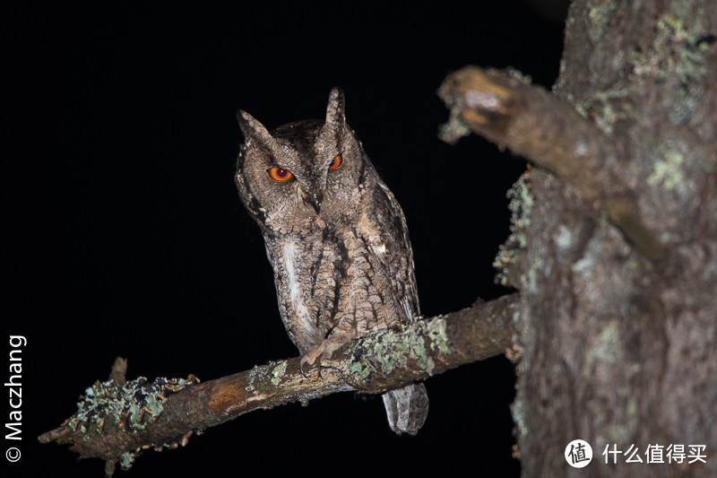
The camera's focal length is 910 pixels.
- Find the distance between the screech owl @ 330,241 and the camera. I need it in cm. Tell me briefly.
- The range from the camera to the screech owl @ 330,241 is 57.0 centimetres.
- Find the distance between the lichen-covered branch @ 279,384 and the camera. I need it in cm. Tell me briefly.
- The range from the camera to the lichen-covered branch @ 279,384 is 48.5 centimetres.
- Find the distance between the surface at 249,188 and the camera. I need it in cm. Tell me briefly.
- The range from the camera to the surface at 249,188 is 58.2 centimetres.
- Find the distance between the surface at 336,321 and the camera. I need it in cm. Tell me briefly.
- The range from the camera to the surface at 336,321 is 58.0 centimetres.
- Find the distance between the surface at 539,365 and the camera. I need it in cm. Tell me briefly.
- The range from the camera to the surface at 539,365 is 33.8 centimetres.
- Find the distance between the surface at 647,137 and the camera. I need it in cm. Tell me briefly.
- The range from the camera to the surface at 647,137 is 32.4 centimetres.
